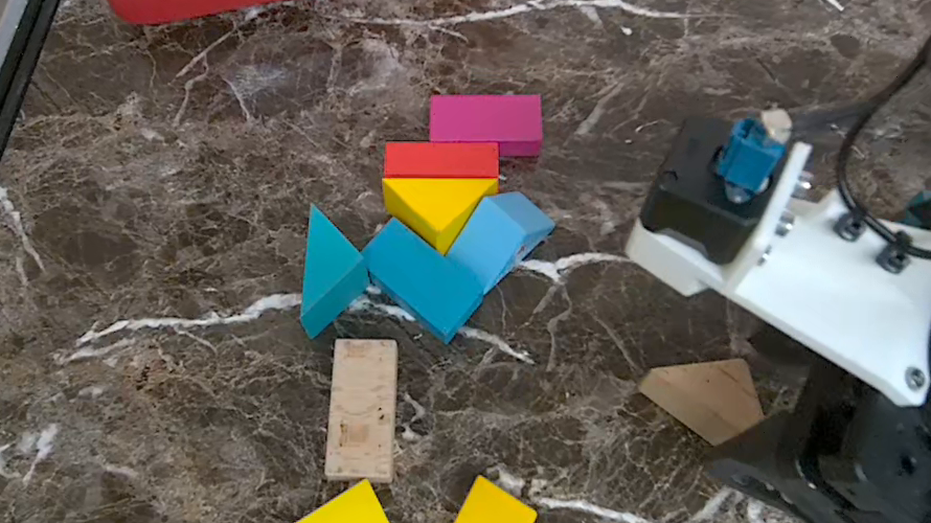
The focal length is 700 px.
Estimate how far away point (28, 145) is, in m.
0.410
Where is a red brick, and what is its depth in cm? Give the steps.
Location: (441, 159)
Endpoints: (385, 160), (499, 160)
Size in pixels = 499 - 385 = 114 px
Actual size ≈ 6.0 cm
Distance from the camera = focal length · actual size / size in pixels = 700 · 6.0 / 114 = 36.8 cm
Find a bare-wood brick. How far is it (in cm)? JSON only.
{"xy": [363, 410], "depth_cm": 31.9}
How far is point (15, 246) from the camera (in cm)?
38.4
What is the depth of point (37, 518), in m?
0.324
